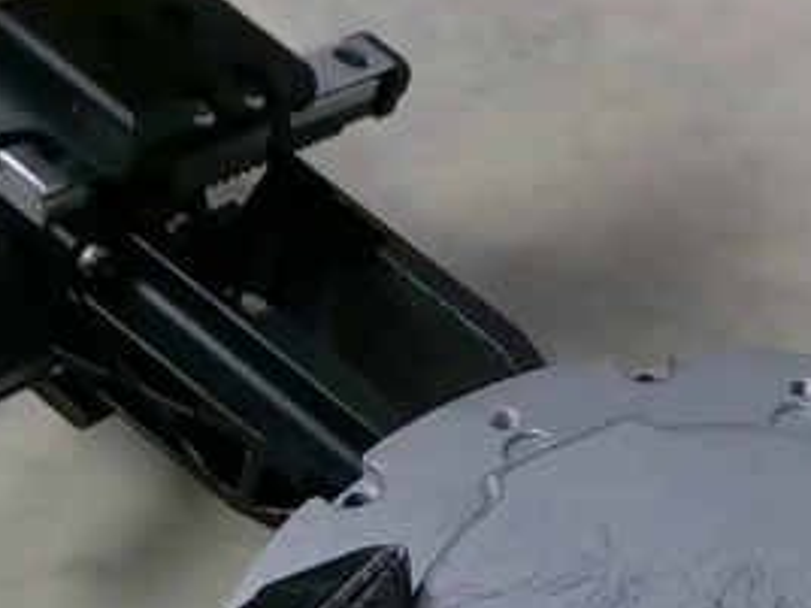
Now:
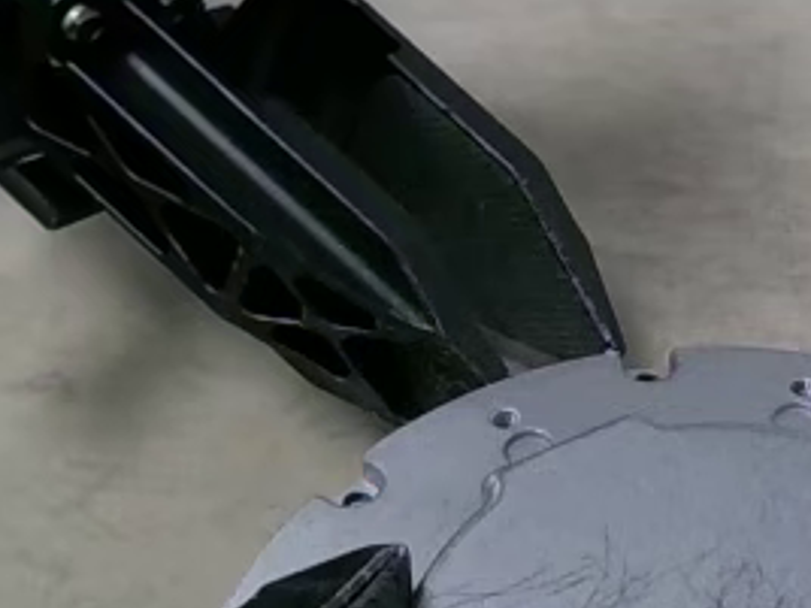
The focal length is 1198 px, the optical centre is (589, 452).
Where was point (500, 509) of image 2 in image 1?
moved
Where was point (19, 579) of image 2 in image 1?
out of view
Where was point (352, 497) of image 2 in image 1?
on the gripper
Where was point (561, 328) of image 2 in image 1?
hidden
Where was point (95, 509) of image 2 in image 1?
out of view
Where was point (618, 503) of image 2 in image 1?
moved
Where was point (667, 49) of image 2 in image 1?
[650, 175]
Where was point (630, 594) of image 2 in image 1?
moved
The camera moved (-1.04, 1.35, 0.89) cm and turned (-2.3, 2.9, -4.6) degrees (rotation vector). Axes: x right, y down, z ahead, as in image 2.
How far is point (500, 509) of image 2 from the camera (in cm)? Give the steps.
In image 1: it moved, so can't triangulate
Depth: about 10.6 cm
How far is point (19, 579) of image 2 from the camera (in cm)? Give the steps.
In image 1: out of view, so can't triangulate
Depth: about 14.8 cm
